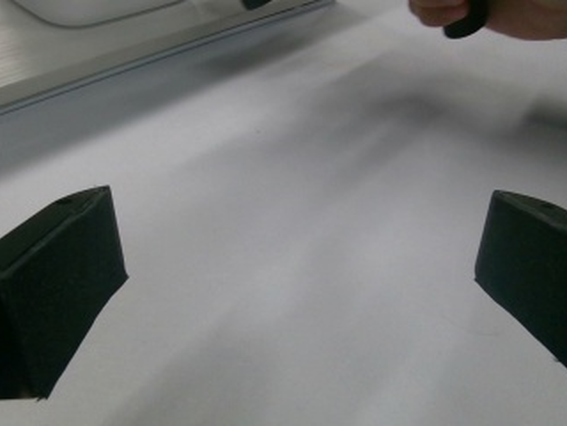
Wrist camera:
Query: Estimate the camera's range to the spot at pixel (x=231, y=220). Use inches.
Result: The camera is 7 in from the spot at pixel (x=231, y=220).
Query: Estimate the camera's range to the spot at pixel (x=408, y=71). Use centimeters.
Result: Roughly 30 cm.
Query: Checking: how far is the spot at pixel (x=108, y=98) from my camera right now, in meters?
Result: Around 0.22 m.
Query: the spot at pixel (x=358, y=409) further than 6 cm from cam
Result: yes
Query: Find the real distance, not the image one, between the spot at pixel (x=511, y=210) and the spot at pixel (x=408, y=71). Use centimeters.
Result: Roughly 24 cm in a straight line.
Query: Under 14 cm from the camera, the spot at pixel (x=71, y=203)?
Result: yes
